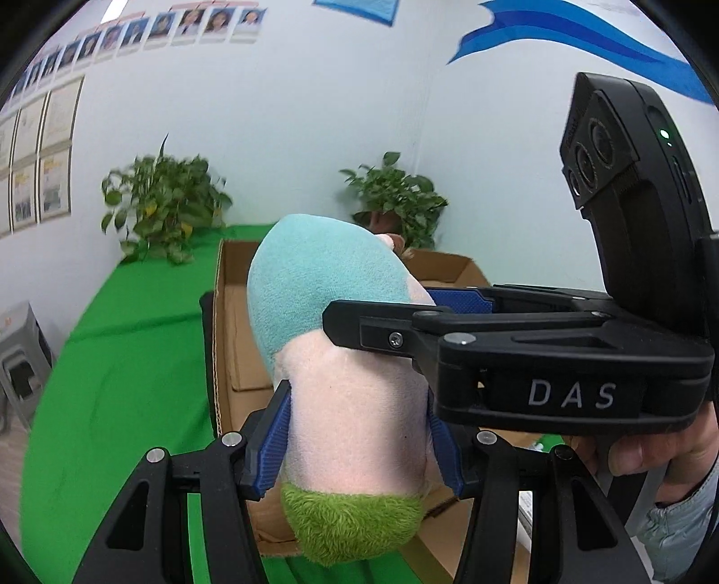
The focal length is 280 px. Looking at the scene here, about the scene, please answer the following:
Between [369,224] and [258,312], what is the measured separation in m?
1.285

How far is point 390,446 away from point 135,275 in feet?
2.921

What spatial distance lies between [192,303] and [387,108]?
1232mm

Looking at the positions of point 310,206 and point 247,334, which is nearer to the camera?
point 247,334

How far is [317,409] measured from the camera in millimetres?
103

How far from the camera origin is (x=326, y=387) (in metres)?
0.107

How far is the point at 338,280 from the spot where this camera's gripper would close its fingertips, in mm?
49

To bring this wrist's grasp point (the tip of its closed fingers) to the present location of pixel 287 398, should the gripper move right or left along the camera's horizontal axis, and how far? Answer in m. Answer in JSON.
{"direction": "left", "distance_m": 0.030}

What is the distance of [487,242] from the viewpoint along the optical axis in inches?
37.70

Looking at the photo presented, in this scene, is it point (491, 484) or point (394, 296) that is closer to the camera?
point (491, 484)

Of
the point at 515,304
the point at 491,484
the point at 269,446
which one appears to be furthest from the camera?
the point at 515,304

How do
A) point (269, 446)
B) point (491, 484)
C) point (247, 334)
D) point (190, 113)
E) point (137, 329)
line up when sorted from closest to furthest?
point (491, 484), point (269, 446), point (247, 334), point (137, 329), point (190, 113)

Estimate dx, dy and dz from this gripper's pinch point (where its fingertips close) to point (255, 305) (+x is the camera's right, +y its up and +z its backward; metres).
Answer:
(-0.058, 0.036, -0.013)

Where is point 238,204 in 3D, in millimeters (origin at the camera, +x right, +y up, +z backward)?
(-572, 489, -1130)

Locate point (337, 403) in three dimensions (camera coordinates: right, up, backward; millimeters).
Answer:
(-9, -37, -103)

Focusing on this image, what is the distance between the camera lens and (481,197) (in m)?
0.951

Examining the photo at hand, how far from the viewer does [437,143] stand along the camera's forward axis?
3.699 feet

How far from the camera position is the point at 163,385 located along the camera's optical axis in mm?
354

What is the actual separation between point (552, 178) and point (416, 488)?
967 mm

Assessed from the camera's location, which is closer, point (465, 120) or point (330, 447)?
point (330, 447)

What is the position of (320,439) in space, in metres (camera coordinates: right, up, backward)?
(-0.016, -0.051, -0.097)

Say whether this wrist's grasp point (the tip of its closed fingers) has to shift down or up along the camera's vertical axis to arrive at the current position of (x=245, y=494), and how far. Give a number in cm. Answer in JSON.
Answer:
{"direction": "down", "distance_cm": 1.8}

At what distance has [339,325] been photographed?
111mm

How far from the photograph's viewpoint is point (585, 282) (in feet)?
2.005

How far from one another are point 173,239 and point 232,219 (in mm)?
415

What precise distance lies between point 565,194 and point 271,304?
0.923 meters

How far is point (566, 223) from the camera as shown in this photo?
64.6 centimetres
